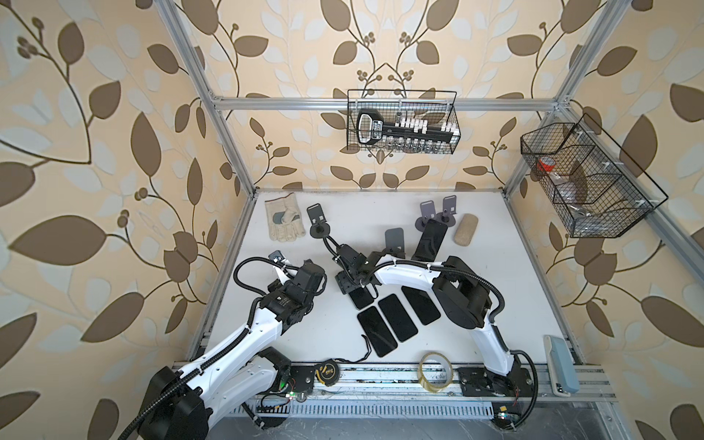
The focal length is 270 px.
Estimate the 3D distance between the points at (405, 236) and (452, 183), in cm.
44.8
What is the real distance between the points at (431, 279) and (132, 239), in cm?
69.5
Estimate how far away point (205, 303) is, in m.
0.946
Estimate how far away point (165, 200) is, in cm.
75.0
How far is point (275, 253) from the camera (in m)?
0.712
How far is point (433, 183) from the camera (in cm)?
123.6
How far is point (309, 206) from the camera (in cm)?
101.2
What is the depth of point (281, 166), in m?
1.161
